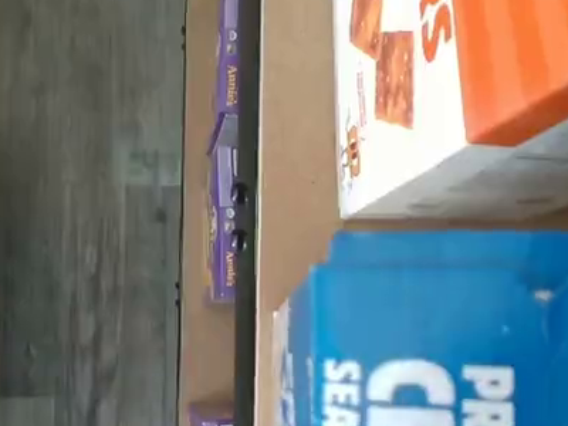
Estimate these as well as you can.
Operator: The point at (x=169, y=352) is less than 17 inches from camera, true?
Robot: no
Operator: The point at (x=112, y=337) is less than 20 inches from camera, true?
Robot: no
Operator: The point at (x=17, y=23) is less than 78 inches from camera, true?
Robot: yes
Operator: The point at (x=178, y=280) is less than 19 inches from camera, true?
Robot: no
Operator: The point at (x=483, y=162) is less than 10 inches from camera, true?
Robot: yes
